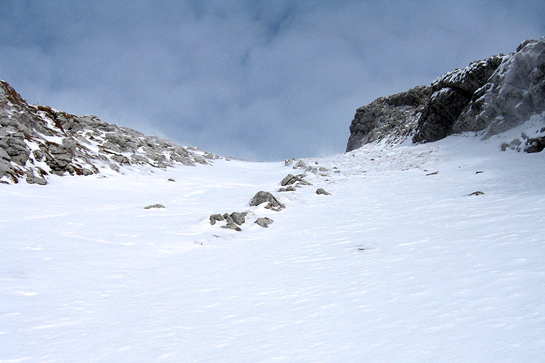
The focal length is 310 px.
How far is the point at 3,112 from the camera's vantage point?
21.5 meters

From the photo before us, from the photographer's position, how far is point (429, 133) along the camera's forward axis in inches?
1385

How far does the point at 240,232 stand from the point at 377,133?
51587mm

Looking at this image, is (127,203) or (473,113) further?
(473,113)

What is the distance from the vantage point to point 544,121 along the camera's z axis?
20547 millimetres

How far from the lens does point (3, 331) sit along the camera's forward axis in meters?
4.43

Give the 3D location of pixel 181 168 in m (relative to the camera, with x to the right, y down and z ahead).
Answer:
(-10.66, -1.57, 36.28)

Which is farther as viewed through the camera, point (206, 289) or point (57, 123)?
point (57, 123)

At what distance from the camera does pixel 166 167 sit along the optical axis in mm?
33438

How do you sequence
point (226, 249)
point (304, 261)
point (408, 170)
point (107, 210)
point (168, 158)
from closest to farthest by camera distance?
point (304, 261)
point (226, 249)
point (107, 210)
point (408, 170)
point (168, 158)

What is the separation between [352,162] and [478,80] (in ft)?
47.6

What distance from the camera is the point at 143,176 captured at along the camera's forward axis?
26469 millimetres

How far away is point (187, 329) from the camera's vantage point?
4570 mm

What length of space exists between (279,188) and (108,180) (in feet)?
41.2

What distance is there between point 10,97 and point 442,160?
34611 millimetres

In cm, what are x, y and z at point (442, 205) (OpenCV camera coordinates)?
(631, 88, 1151)

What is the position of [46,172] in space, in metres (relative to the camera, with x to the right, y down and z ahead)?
(-14.12, -0.57, 19.38)

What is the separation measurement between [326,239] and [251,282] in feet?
11.8

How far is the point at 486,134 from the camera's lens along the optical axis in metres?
26.2

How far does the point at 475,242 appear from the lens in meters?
6.73

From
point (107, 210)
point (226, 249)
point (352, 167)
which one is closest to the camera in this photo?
point (226, 249)

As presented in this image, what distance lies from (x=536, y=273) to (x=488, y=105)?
2780cm

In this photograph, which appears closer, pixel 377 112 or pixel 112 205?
pixel 112 205
